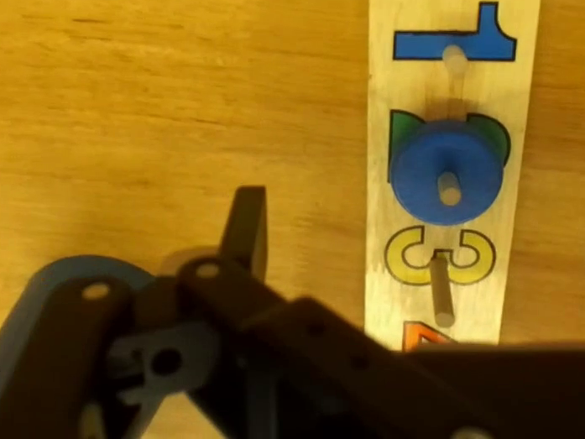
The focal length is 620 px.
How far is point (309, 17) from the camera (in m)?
0.210
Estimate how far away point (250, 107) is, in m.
0.225
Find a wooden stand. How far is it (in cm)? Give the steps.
Pixel: (433, 13)
Endpoints: (368, 159), (520, 162)
Size in pixels = √((520 − 368)² + (162 − 159)²) = 152 px
Physical size ≈ 5.2 cm
Distance = focal length × physical size ÷ size in pixels = 620 × 5.2 ÷ 152 = 21.2 cm
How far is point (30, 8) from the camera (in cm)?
21.8
